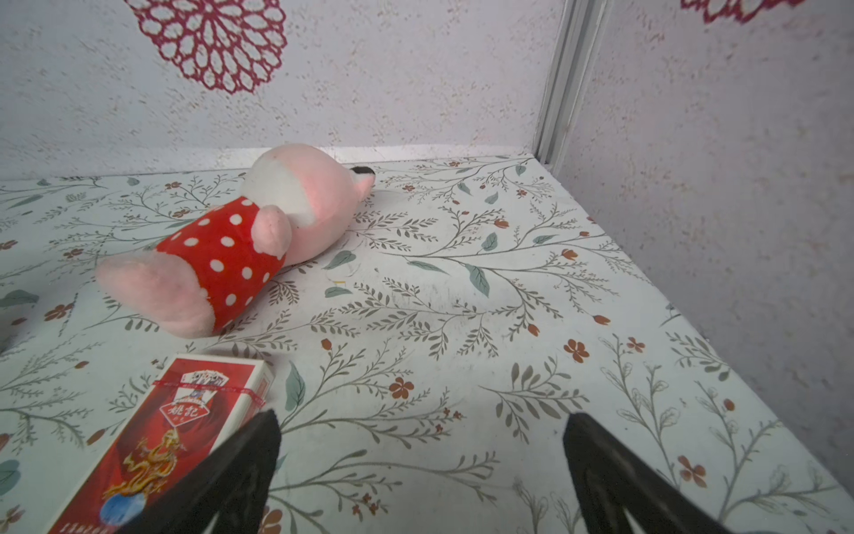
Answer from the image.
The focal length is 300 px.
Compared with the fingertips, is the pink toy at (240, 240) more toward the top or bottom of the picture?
top
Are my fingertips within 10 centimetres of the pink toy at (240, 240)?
no
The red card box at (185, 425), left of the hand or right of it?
left
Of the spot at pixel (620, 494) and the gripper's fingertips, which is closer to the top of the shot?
the gripper's fingertips
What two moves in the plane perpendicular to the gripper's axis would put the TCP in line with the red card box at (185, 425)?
left 12.5 centimetres, down 5.7 centimetres
